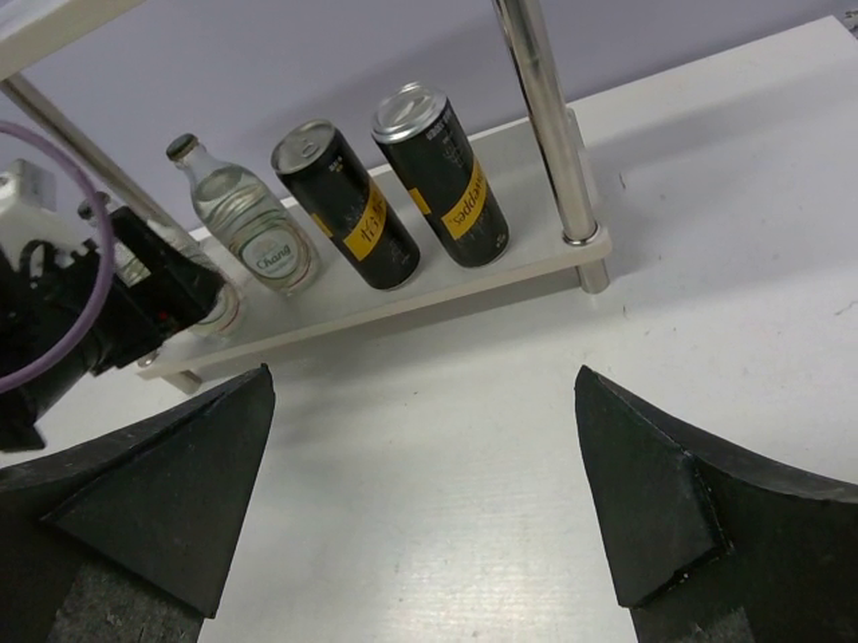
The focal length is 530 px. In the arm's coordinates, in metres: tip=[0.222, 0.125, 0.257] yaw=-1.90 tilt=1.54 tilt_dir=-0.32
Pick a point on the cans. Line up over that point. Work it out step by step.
Cans: pixel (443, 181)
Spot straight below the gripper: (594, 573)
Offset right in the image: about -0.035 m
Offset up in the image: about 0.223 m
Image right, in the arm's axes = (cos(yaw), sin(yaw)) = (cos(-1.90), sin(-1.90)) = (-0.323, -0.946)
Image up, in the arm's axes = (-sin(yaw), cos(yaw)) = (0.946, -0.323)
Move = offset right * image right + offset up * image up = -0.035 * (-0.323, -0.946) + 0.223 * (0.946, -0.323) = (0.222, -0.039) m
Target = tip + move = (0.222, 0.125) + (0.222, -0.039) = (0.444, 0.086) m
Distance to move = sqrt(0.222^2 + (-0.039)^2) = 0.225 m
Lined up already (within 0.02 m)? 0.225 >= 0.02, so no
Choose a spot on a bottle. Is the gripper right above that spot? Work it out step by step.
Bottle: pixel (248, 229)
Spot straight below the gripper: (594, 573)
Offset right in the image: about -0.220 m
Offset up in the image: about 0.261 m
Image right, in the arm's axes = (cos(yaw), sin(yaw)) = (cos(-1.90), sin(-1.90)) = (-0.323, -0.946)
Image up, in the arm's axes = (-sin(yaw), cos(yaw)) = (0.946, -0.323)
Move = offset right * image right + offset up * image up = -0.220 * (-0.323, -0.946) + 0.261 * (0.946, -0.323) = (0.318, 0.124) m
Target = tip + move = (0.222, 0.125) + (0.318, 0.124) = (0.540, 0.249) m
Distance to move = sqrt(0.318^2 + 0.124^2) = 0.341 m
Lined up (within 0.02 m)? 0.341 >= 0.02, so no
